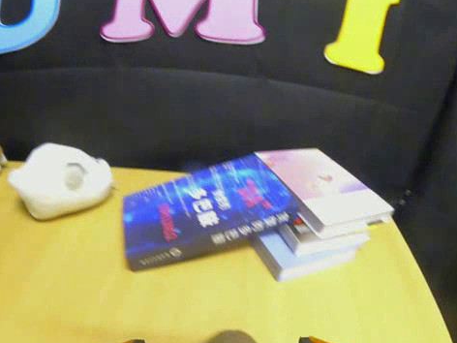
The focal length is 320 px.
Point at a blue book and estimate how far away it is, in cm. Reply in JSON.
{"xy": [204, 212], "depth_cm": 48.2}
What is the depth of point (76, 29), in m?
0.541
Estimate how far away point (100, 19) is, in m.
0.533
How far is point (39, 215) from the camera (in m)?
0.517
